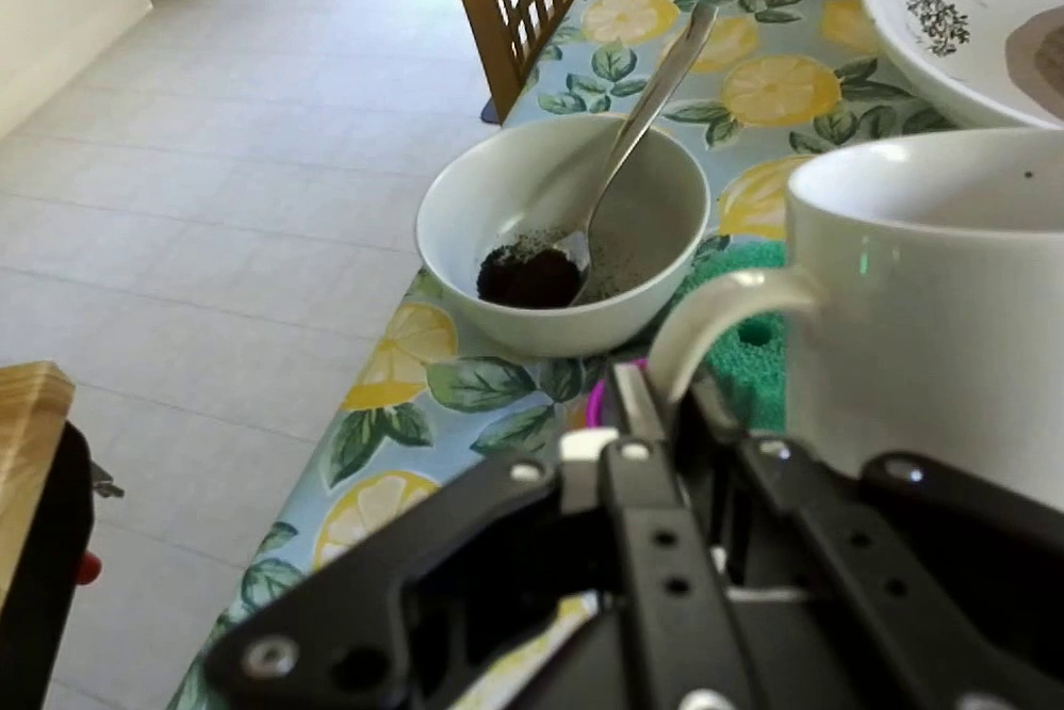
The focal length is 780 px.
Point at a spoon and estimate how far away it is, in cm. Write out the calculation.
Position in the image: (574, 244)
Edge pixels: (571, 259), (696, 4)
Span in the image = √((696 − 571)² + (259 − 4)²) = 284 px
Actual span ≈ 16.0 cm
Distance from the camera = focal length × actual span ÷ span in the image = 780 × 16.0 ÷ 284 = 43.9 cm
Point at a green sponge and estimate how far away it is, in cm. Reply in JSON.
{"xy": [745, 361], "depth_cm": 34.3}
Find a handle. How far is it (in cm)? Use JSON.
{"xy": [749, 292], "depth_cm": 14.5}
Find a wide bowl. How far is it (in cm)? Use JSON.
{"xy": [503, 194], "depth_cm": 43.8}
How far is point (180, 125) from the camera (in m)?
2.084
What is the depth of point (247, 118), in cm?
205.2
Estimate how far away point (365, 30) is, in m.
2.260
